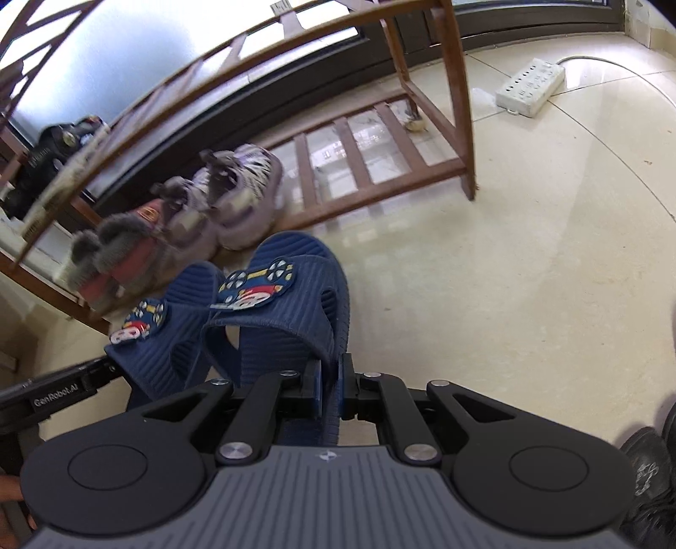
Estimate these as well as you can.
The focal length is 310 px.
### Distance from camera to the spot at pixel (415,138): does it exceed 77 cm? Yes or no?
No.

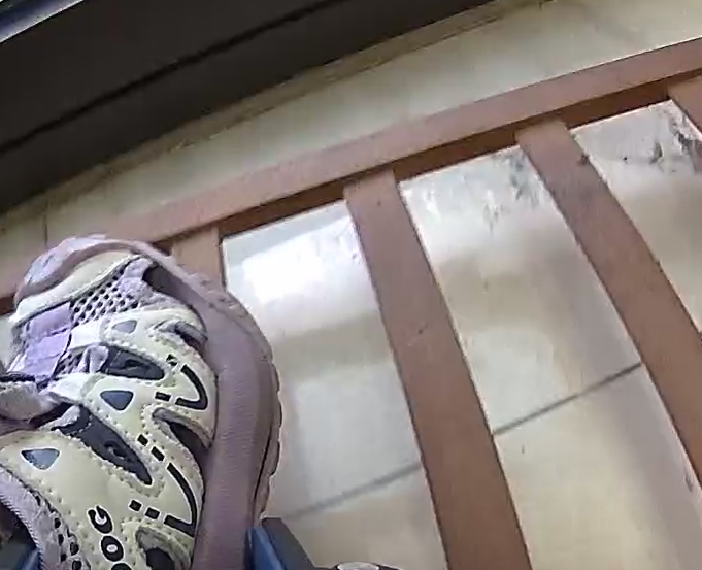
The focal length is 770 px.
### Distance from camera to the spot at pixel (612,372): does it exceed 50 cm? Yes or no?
No.

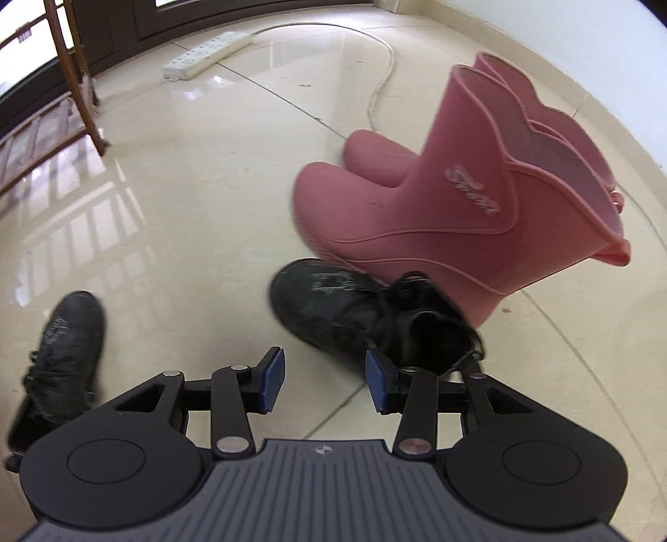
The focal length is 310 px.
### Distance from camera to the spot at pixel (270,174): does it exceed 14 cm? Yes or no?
Yes.

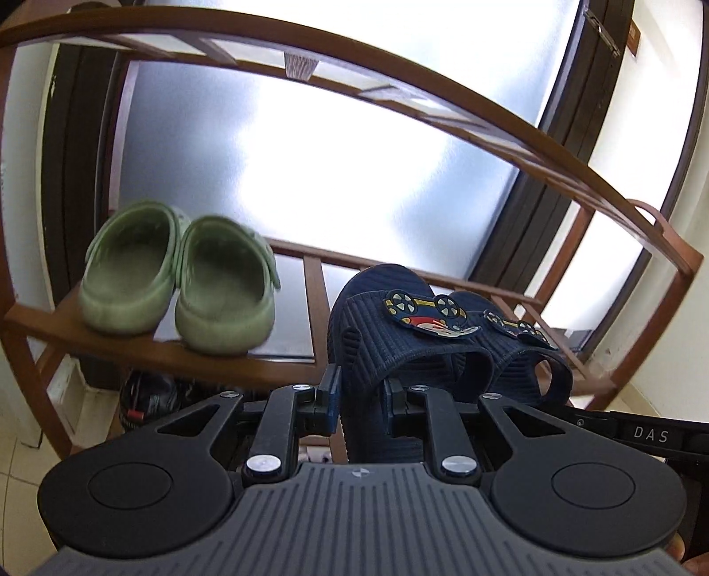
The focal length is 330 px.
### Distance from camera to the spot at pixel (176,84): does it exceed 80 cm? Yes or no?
No.

